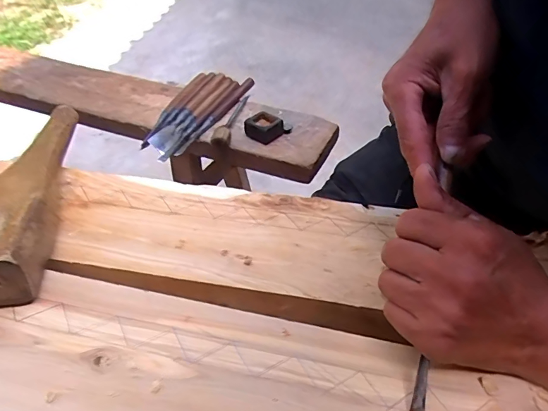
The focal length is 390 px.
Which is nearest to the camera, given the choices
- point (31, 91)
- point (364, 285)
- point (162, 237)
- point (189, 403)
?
point (189, 403)

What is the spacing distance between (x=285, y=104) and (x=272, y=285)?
5.077 feet

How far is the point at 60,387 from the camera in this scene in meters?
0.263

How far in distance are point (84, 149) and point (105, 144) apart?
70 millimetres

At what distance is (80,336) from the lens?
288 mm

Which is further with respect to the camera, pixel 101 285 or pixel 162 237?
pixel 162 237

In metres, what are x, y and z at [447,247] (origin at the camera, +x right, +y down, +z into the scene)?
(0.106, 0.026, 0.232)

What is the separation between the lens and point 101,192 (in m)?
0.413

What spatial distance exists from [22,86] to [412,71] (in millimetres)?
792

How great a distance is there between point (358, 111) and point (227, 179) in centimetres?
110.3

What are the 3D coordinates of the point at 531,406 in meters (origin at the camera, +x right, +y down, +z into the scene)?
(0.163, 0.128, 0.235)

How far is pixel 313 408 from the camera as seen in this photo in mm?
244

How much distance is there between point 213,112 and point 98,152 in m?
0.921

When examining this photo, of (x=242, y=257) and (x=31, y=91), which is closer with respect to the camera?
(x=242, y=257)

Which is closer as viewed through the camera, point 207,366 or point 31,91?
point 207,366

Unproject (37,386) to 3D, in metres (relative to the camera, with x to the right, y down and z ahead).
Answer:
(-0.153, 0.118, 0.265)

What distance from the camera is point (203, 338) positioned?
28.3 cm

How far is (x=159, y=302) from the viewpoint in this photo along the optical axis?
30.8 centimetres

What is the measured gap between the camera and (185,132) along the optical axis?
654mm

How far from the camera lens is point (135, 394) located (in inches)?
10.13

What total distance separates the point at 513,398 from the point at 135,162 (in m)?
1.497

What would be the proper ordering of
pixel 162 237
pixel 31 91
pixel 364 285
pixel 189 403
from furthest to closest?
pixel 31 91 → pixel 162 237 → pixel 364 285 → pixel 189 403

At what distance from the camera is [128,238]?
366mm
